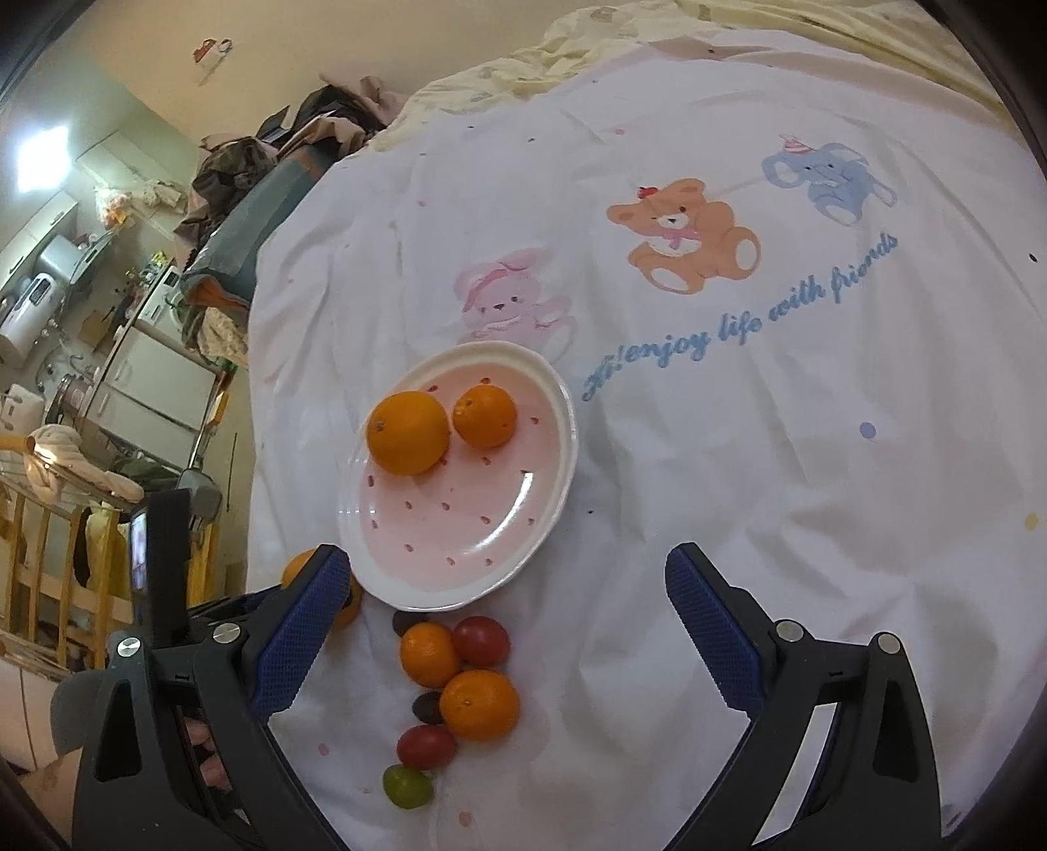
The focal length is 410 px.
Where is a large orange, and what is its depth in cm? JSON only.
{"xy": [409, 433], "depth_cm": 27.4}
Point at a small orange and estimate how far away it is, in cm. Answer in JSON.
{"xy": [478, 702], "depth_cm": 18.1}
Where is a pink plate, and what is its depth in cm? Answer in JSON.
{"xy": [430, 542], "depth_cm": 27.5}
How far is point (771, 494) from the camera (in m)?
0.177
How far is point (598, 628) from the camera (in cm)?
18.3
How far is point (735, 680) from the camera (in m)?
0.064
